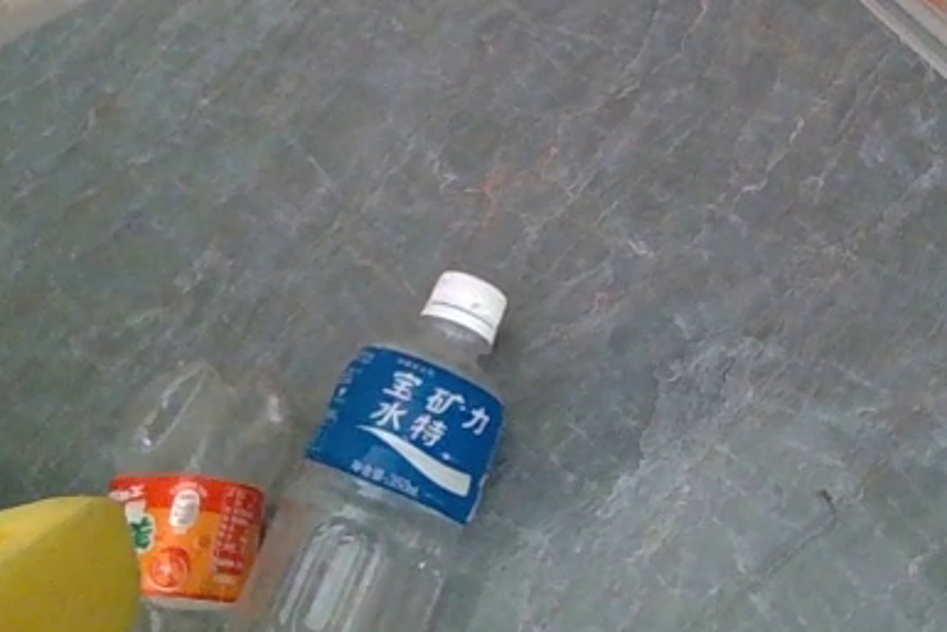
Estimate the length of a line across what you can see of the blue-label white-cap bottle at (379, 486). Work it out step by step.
Actual size ≈ 6.3 cm
Edges: (305, 455), (466, 522)
Size in the image = √((466 - 305)² + (522 - 455)²) = 174 px
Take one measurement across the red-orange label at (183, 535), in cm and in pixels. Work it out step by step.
Actual size ≈ 4.1 cm
Edges: (179, 598), (187, 475)
Size in the image = √((187 - 179)² + (598 - 475)²) = 123 px
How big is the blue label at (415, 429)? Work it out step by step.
Actual size ≈ 6.4 cm
Edges: (332, 394), (490, 462)
Size in the image = √((490 - 332)² + (462 - 394)²) = 172 px
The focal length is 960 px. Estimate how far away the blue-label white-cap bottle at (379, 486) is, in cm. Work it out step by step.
Depth = focal length · actual size / size in the image = 960 · 6.3 / 174 = 34.8 cm
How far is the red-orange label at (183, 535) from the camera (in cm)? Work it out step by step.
Depth = focal length · actual size / size in the image = 960 · 4.1 / 123 = 32.0 cm
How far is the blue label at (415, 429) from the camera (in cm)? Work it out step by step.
Depth = focal length · actual size / size in the image = 960 · 6.4 / 172 = 35.7 cm
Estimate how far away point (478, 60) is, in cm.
49.9
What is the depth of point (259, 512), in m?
0.365
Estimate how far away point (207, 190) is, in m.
0.481
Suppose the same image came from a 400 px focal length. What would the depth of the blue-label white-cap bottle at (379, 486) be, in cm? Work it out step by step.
Depth = focal length · actual size / size in the image = 400 · 6.3 / 174 = 14.5 cm
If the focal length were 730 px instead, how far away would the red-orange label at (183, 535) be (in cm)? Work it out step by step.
Depth = focal length · actual size / size in the image = 730 · 4.1 / 123 = 24.3 cm
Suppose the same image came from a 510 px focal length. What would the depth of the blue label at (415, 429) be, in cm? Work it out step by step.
Depth = focal length · actual size / size in the image = 510 · 6.4 / 172 = 19.0 cm
